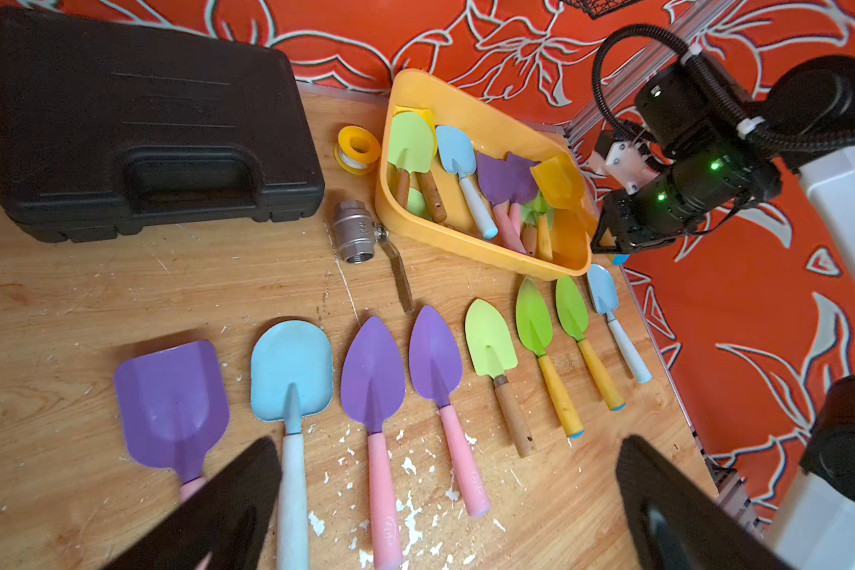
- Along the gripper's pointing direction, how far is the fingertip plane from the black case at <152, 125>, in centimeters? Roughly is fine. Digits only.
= 26
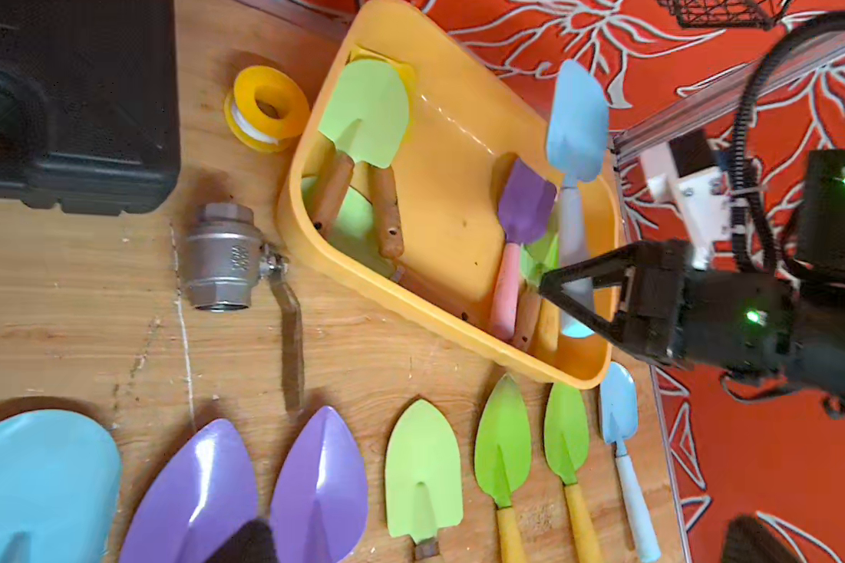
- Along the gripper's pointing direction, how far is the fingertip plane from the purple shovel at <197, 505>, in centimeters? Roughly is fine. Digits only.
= 15
